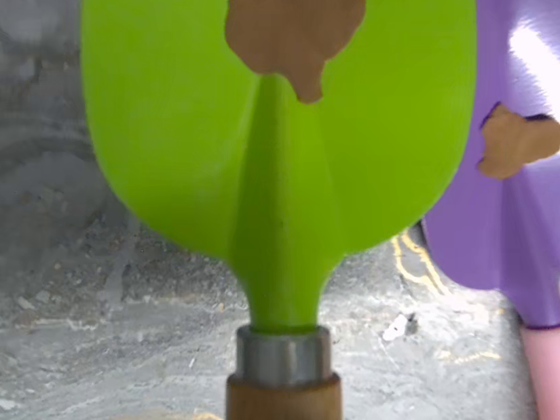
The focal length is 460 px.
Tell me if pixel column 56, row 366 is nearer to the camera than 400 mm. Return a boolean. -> true
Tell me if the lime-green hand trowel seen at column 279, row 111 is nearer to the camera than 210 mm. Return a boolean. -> true
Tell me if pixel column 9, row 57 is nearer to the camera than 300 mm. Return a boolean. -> true
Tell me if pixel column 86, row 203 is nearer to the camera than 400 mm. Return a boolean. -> true
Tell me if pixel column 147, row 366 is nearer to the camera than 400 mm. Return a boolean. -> true
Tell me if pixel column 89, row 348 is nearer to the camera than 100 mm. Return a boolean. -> false
